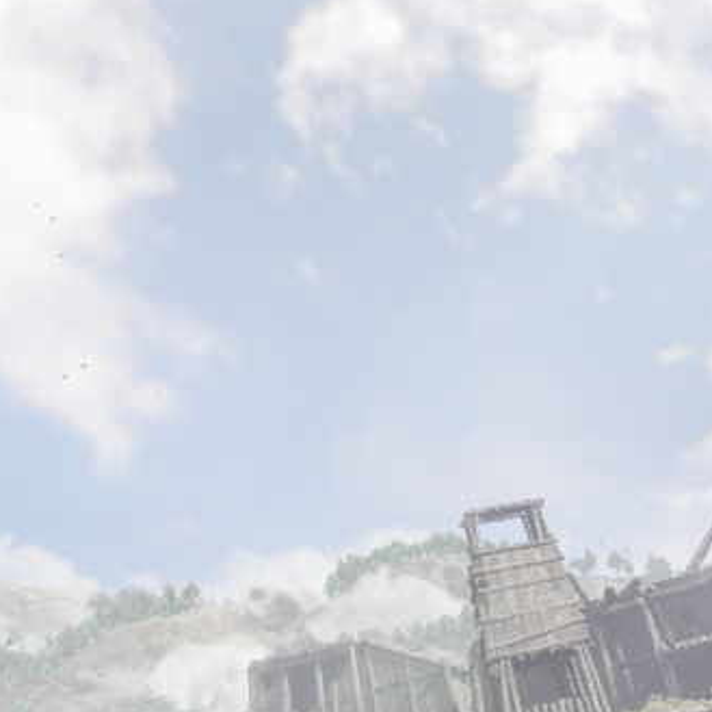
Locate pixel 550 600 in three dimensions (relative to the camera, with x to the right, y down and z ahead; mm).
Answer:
(7194, 9159, 23744)

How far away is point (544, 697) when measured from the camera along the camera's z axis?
30.4m

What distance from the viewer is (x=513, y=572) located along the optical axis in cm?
2456

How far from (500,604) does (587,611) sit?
8.35 meters

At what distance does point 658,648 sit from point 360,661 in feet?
72.6

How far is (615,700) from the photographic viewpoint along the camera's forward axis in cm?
2640

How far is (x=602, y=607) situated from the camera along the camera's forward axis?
29.3m

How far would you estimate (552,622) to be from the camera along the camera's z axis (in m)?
23.3

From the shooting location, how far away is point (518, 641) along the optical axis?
23.0m

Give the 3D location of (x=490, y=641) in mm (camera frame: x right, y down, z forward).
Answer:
(4862, 10325, 23298)

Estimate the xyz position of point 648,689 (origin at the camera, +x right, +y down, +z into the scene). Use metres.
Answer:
(12.80, 14.85, 27.51)

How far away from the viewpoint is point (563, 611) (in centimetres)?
2344

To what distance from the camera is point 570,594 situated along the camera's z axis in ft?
78.1

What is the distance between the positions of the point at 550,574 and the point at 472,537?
3.24 metres

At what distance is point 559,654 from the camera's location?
80.0ft
